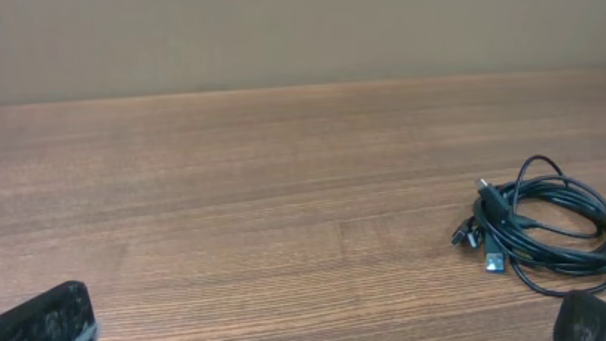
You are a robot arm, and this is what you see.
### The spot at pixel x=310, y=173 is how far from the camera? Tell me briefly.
Roughly 45 cm from the viewpoint.

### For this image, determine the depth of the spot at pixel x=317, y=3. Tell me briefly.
Approximately 58 cm.

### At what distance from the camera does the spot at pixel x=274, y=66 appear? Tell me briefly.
The camera is 62 cm from the spot at pixel x=274, y=66.

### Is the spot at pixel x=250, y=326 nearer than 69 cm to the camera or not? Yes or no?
Yes.

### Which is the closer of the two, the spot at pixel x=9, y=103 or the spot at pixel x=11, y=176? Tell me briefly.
The spot at pixel x=11, y=176, it seems.

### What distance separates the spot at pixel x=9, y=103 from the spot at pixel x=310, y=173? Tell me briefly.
It comes to 40 cm.

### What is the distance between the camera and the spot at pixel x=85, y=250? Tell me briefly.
About 38 cm.

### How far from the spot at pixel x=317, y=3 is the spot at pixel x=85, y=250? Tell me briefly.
It's about 38 cm.

